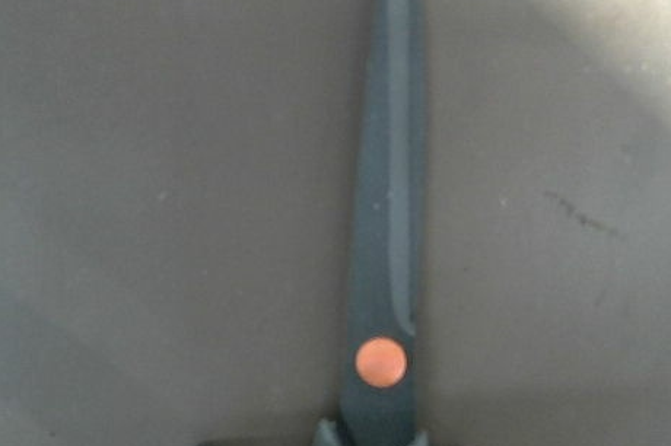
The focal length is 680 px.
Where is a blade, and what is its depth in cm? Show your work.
Position in the image: (379, 416)
Opposite edges: (354, 216), (420, 218)
Size in the image = sqrt((420 - 354)^2 + (218 - 216)^2) = 66 px
True size ≈ 1.3 cm
Distance = focal length * true size / size in the image = 680 * 1.3 / 66 = 13.4 cm
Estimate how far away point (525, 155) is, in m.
0.133
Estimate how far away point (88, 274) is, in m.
0.142
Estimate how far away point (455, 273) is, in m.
0.138
